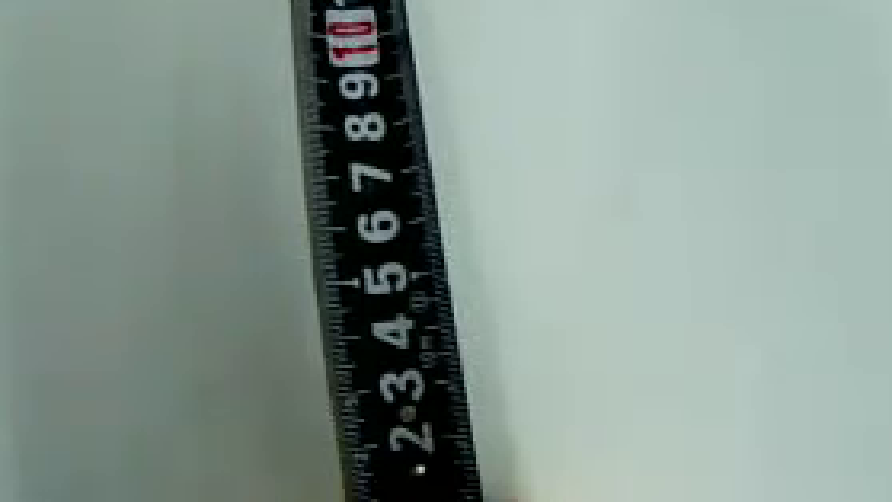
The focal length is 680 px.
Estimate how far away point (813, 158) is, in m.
0.140
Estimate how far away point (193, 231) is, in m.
0.140
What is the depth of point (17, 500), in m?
0.126
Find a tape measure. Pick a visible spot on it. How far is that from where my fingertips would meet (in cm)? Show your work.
Where the fingertips would meet: at (451, 499), depth ≈ 12.5 cm
Tape measure: at (382, 282), depth ≈ 11.8 cm
Forward = object depth - fingertip depth = 11.8 - 12.5 = -0.7 cm
Right of the fingertips ≈ -1.3 cm
Down from the fingertips ≈ -4.6 cm
Distance = √(forward² + right² + down²) = √((-0.7)² + (-1.3)² + (-4.6)²) = 4.8 cm
